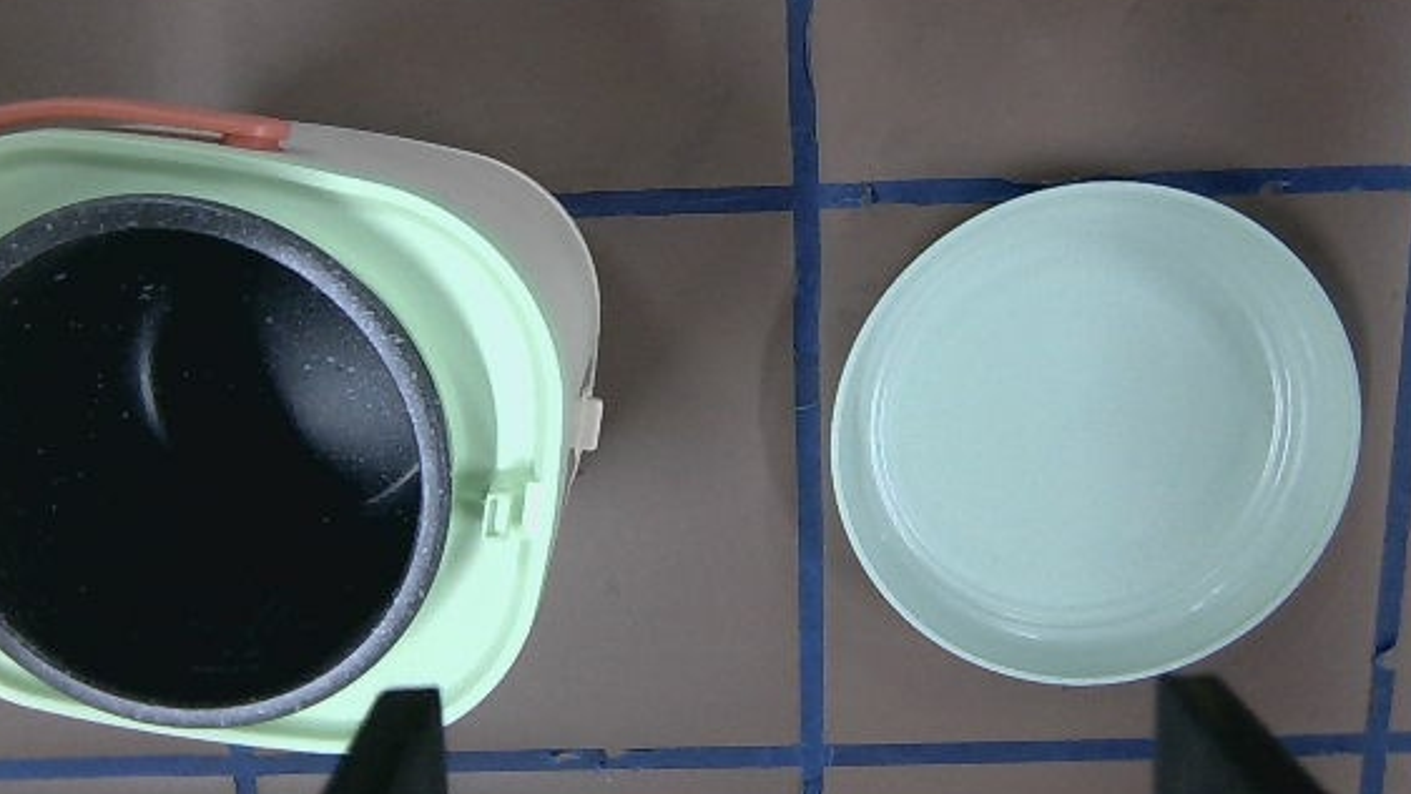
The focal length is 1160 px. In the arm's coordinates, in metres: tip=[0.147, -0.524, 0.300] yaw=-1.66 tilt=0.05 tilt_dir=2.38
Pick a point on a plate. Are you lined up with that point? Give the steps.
Plate: at (1093, 461)
Where the gripper would land: (763, 328)
Gap right in the image ≈ 0.131 m
Gap up in the image ≈ -0.055 m
Image right, in the arm's axes = (cos(yaw), sin(yaw)) = (cos(-1.66), sin(-1.66)) = (-0.089, -0.996)
Image up, in the arm's axes = (-sin(yaw), cos(yaw)) = (0.996, -0.089)
Move = gap right · image right + gap up · image up = 0.131 · (-0.089, -0.996) + (-0.055) · (0.996, -0.089) = (-0.066, -0.126) m
New position = tip + move = (0.147, -0.524) + (-0.066, -0.126) = (0.081, -0.650) m
Length of the move = √((-0.066)² + (-0.126)²) = 0.142 m
Lined up (within 0.02 m)? 0.142 ≥ 0.02, so no
